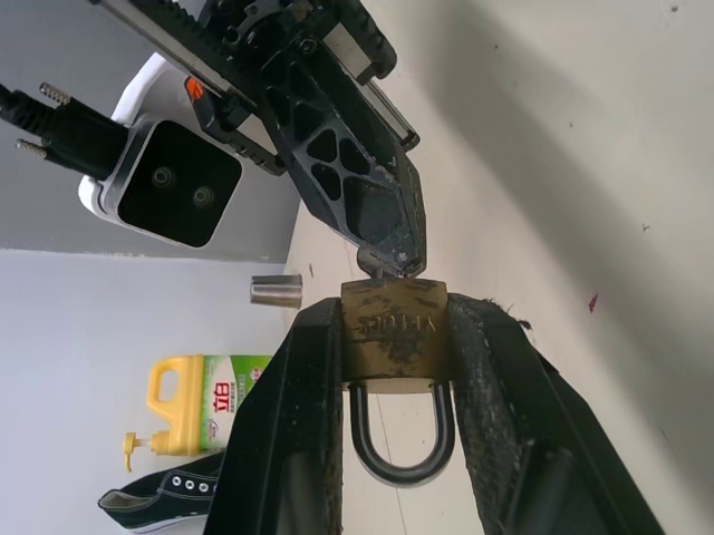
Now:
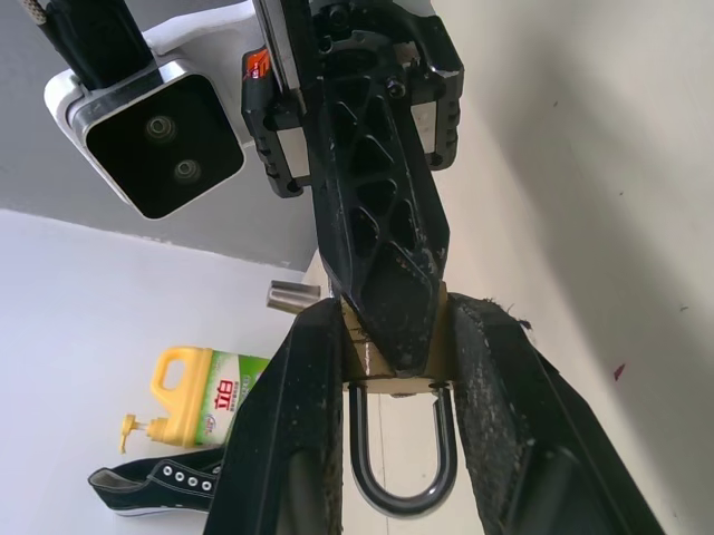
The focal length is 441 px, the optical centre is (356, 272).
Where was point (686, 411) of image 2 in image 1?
[661, 331]
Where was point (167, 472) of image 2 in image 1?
[177, 482]
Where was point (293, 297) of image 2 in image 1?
[275, 289]
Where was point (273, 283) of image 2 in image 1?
[254, 279]
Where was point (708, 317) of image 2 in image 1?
[671, 232]
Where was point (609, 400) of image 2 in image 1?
[588, 334]
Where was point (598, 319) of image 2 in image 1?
[567, 255]
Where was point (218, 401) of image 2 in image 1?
[217, 405]
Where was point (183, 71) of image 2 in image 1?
moved
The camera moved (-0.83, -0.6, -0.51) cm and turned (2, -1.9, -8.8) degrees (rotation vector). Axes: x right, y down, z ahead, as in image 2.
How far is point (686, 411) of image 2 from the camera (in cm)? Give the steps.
In image 1: (661, 331)
Lens distortion: small
Without the rotation = (661, 331) rotated by (-2, 1.9, 8.8) degrees = (671, 397)
Parallax in x = 671 - 686 = -15 px
Pixels from centre = 671 - 356 = 315 px
Depth = (focal length · move right - pixels from centre · move ahead) / parallax = (441 · (-0.83) - 315 · (-0.51)) / (-15) = (-366.03 - (-160.65)) / (-15) = -205.38 / (-15) = 13.7 cm
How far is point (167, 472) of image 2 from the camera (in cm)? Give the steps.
In image 1: (177, 482)
Lens distortion: small
Without the rotation = (177, 482) rotated by (-2, 1.9, 8.8) degrees = (160, 469)
Parallax in x = 160 - 167 = -7 px, too small to triangulate
Estimated depth ≈ 54.3 cm
